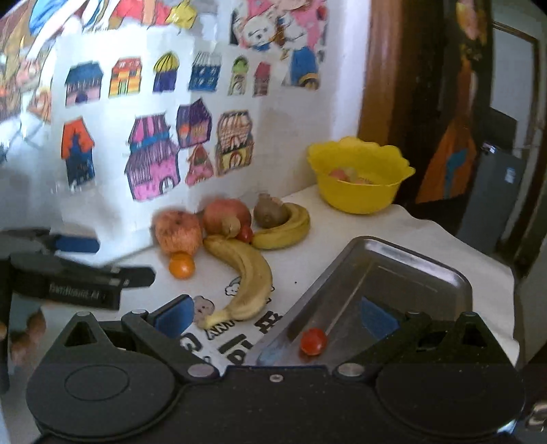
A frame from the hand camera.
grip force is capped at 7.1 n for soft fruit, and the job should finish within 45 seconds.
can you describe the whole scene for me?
a gripper with black jaws and blue pads is held over a white table with bananas, other round fruit, a dark tray and a yellow bowl on it. a small red round item sits in the tray. behind the table is a white surface covered in colorful drawings of little houses, with a darker room off to the right.
What is the range offset of pixel (287, 82) behind the long banana at (242, 273)?
12.8 cm
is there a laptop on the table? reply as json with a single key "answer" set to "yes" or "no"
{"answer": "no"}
Along the viewing direction, how far away is the small red tomato at (312, 342)?
21.7 cm
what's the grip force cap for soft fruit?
the grip force is capped at 7.1 n.
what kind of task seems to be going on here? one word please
sorting
